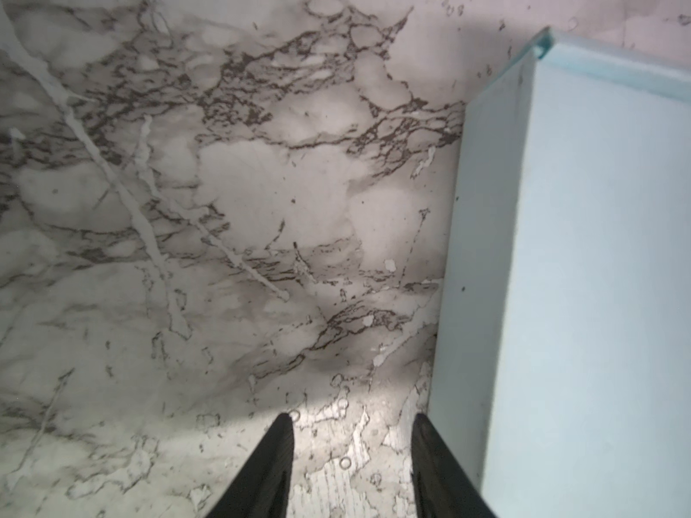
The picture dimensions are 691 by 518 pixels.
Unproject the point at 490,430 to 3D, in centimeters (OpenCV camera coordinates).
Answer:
(4.8, 5.3, 9.3)

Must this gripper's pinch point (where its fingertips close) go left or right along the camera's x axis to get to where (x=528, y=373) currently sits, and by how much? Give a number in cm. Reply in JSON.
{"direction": "right", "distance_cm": 6.0}

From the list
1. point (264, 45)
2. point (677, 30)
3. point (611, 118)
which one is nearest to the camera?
point (611, 118)

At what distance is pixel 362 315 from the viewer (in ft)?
0.400

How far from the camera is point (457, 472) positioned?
0.068m

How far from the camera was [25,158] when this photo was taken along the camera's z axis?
0.333ft

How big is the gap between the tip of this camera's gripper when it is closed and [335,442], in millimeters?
36

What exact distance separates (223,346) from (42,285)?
64 mm

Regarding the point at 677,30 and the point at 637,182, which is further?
the point at 677,30

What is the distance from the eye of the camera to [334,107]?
11.7 centimetres

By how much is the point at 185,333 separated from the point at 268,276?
37mm

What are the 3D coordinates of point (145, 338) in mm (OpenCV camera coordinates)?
(-75, 28, 109)

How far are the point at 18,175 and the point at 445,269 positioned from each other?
0.160m

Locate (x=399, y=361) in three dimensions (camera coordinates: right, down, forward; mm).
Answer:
(24, 42, 125)

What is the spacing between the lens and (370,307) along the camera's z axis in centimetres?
12.2

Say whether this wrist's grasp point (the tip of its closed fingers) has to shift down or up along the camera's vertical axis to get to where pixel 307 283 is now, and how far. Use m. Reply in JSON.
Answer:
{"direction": "up", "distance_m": 0.044}

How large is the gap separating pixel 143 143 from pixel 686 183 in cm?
19.0

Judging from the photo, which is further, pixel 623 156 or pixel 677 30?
pixel 677 30

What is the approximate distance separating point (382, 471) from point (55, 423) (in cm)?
12.8

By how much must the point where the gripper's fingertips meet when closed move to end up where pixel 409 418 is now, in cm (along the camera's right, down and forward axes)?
(2.8, 1.3, 3.4)

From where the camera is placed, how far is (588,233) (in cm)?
9.3

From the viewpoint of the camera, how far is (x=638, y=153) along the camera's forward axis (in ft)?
0.306

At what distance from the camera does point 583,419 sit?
0.098 meters

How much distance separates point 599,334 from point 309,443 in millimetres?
115

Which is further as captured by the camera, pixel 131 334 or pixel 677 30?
pixel 677 30

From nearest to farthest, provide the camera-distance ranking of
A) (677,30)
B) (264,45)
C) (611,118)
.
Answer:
(611,118), (264,45), (677,30)

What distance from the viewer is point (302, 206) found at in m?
0.116
